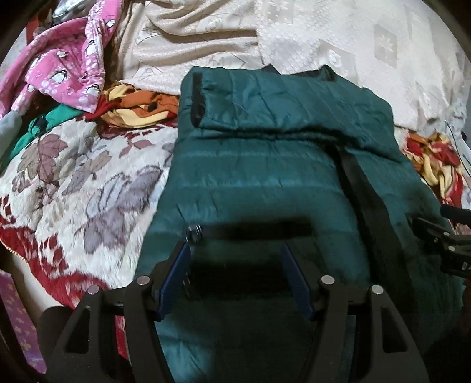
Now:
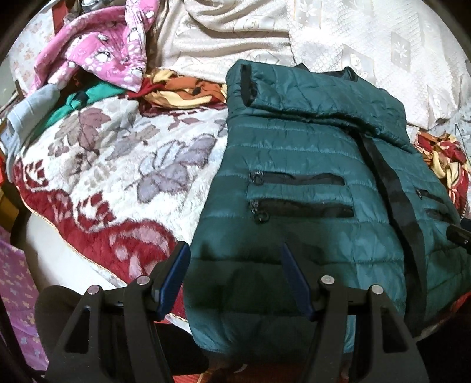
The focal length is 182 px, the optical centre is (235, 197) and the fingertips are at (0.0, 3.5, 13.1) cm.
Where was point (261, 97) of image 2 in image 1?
[210, 115]
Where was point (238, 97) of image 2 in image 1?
[188, 116]
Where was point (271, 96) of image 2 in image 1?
[224, 111]
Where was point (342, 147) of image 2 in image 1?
[313, 174]
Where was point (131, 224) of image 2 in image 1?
[80, 276]
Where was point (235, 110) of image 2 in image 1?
[184, 131]
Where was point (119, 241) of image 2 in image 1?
[73, 292]
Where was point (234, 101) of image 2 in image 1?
[184, 120]
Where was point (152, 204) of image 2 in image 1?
[95, 256]
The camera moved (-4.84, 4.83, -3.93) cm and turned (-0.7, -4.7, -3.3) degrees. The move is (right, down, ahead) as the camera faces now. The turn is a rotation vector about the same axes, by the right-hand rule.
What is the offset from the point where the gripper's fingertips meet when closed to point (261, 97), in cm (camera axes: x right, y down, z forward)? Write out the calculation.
Same point in image 1: (210, 115)
Lens distortion: too large to triangulate
Estimated depth ≈ 24.7 cm
Right of the camera ≈ 4.0 cm
Down from the camera ≈ -15.4 cm
Offset = (right, down, depth) − fingertips = (4.0, -15.4, 24.7) − (0.0, 3.5, 13.1) = (4.0, -18.9, 11.6) cm
Between the fingers? no
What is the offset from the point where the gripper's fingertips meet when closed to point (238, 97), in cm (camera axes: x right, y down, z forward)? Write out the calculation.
Same point in image 1: (188, 116)
Lens distortion: too large to triangulate
Estimated depth ≈ 28.7 cm
Right of the camera ≈ 0.5 cm
Down from the camera ≈ -17.6 cm
Offset = (right, down, depth) − fingertips = (0.5, -17.6, 28.7) − (0.0, 3.5, 13.1) = (0.5, -21.1, 15.6) cm
Between the fingers? no
